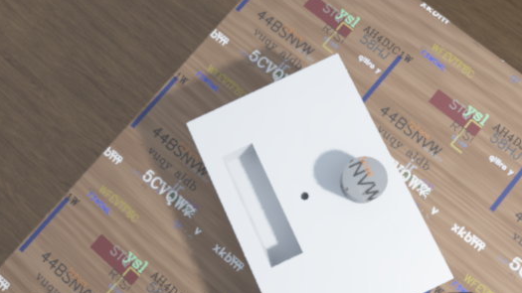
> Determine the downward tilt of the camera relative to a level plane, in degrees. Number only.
76
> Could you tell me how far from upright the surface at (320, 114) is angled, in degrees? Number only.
90
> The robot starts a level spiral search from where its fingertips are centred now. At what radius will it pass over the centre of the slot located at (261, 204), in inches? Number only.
1.9
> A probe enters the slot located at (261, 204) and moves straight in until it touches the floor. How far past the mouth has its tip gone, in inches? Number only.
1.0
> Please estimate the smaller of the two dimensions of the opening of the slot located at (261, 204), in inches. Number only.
1.0
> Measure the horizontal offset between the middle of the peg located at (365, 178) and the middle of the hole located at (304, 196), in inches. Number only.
1.6
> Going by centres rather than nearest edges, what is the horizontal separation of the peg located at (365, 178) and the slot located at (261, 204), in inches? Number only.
2.9
